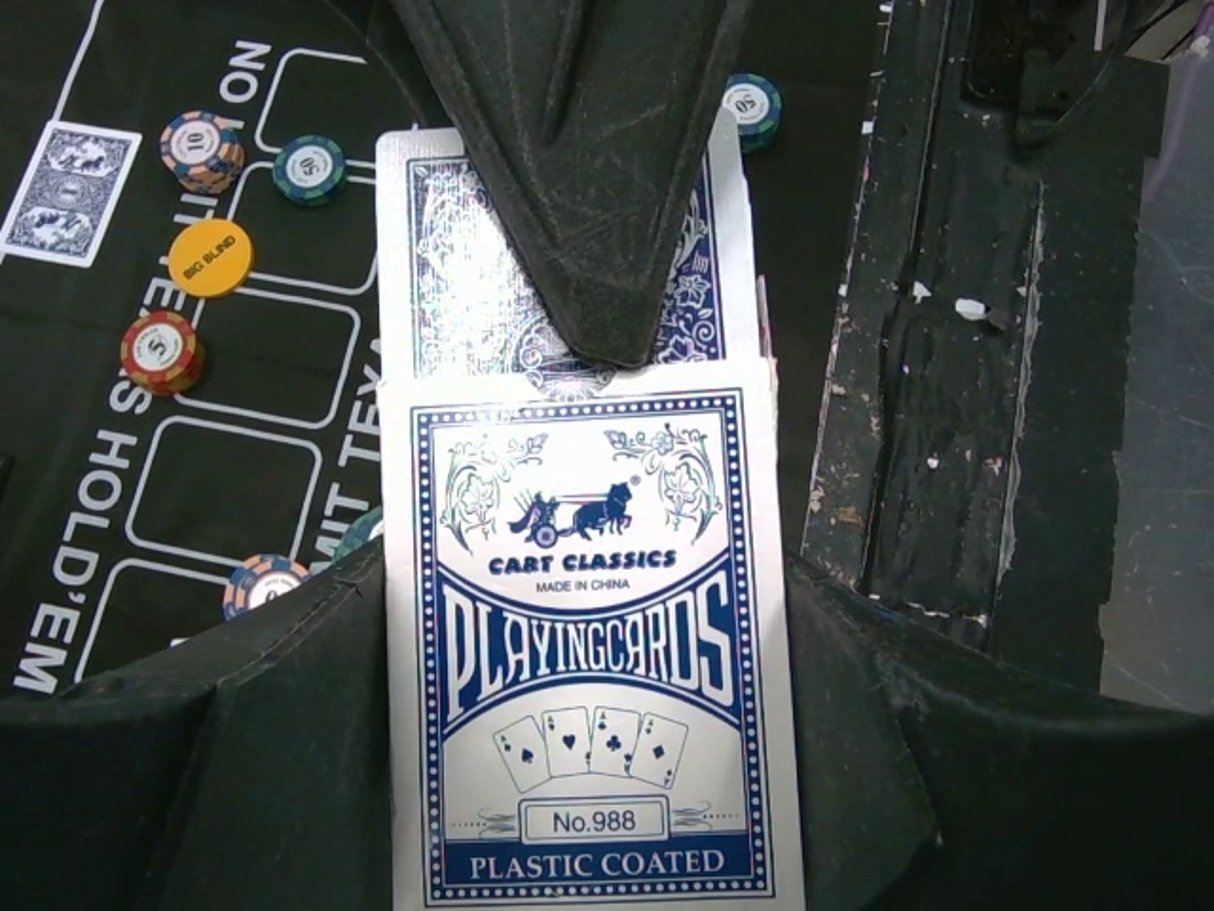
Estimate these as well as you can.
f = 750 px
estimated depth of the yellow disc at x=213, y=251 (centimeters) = 41.8
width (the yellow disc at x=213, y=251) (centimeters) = 4.8
